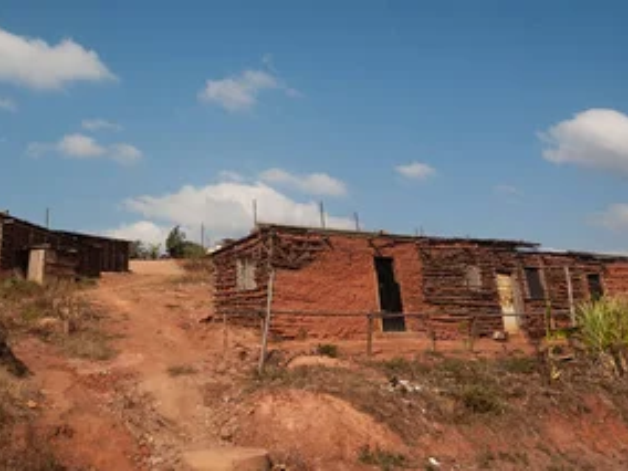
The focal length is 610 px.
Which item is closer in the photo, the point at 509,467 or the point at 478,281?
the point at 509,467

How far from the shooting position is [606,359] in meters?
14.3

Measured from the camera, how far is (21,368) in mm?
10485

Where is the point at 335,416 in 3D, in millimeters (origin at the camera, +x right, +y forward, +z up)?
(258, 9293, -2682)

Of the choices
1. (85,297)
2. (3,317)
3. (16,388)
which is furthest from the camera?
(85,297)

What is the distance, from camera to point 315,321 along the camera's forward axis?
15.9m

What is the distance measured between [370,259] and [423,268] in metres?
1.95

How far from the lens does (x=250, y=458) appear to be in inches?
300

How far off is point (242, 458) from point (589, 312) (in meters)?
9.51

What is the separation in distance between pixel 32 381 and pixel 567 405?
31.3ft

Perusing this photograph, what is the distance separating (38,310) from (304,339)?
7033mm

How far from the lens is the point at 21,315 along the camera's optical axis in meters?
14.7

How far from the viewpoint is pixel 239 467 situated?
7.49 meters

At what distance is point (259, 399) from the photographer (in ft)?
31.7

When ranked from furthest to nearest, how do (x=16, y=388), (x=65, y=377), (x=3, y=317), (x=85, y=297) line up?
(x=85, y=297) > (x=3, y=317) > (x=65, y=377) > (x=16, y=388)

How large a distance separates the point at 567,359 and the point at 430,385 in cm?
425

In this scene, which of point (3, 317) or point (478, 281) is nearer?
point (3, 317)

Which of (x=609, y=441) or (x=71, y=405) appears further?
(x=609, y=441)

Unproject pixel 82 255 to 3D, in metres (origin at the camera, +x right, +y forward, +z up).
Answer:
(-10.21, 25.63, -0.90)

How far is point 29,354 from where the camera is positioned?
38.3 feet

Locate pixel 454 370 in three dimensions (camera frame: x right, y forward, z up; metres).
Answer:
(2.57, 12.59, -2.60)

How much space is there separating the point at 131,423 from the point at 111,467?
1.23 m

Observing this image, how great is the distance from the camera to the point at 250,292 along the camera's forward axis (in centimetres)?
1641
